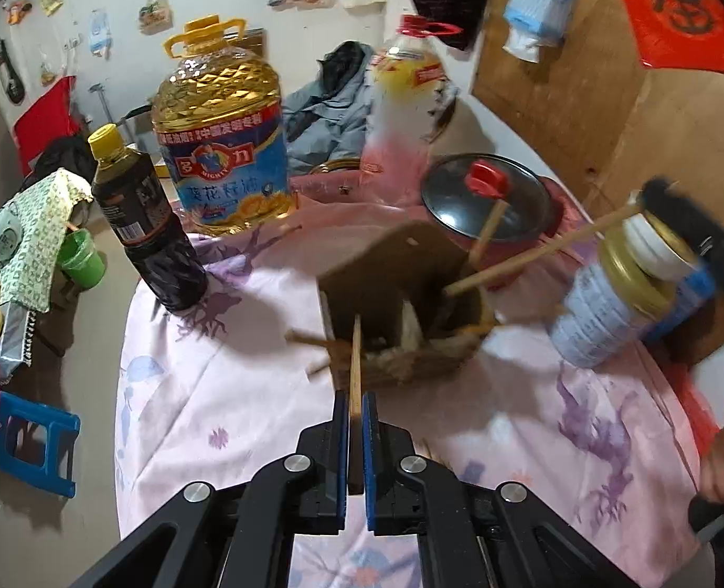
Question: What's the distance from my viewpoint to pixel (x=201, y=344)?
Answer: 377 mm

Question: In this picture, how far from the camera is pixel (x=88, y=403)?
Answer: 975 mm

Question: Pixel (x=201, y=344) is how far from pixel (x=376, y=510)?
Answer: 379 mm

Question: In the actual world, pixel (x=317, y=53) is how far from pixel (x=216, y=459)?
Answer: 2421 mm

Question: Could you estimate how far pixel (x=376, y=510) is from the camera?
Answer: 63 mm

